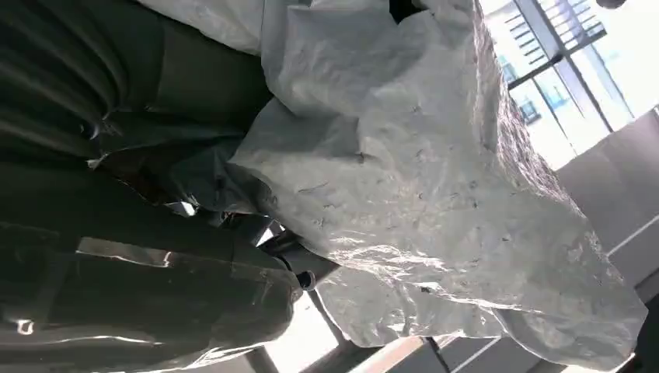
Q1. What's the range from the camera to pixel column 315, row 336? Round it.
A1. Close to 2.5 m.

Q2. Range to pixel column 292, row 358? Round it.
A2. It's 2.5 m away.

Q3. Give the depth of pixel column 300, row 329 relative to the camera. Round it.
A3. Depth: 2.5 m.

Q4. Distance of pixel column 287, row 357 from the lens? Round it.
A4. It's roughly 2.5 m from the lens.

Q5. Calculate the distance from pixel column 319, row 357 to pixel column 287, row 357. Round it.
A5. That's roughly 0.2 m.

Q6. What is the depth value of pixel column 319, row 357? Round it.
A6. 2.5 m from the camera.

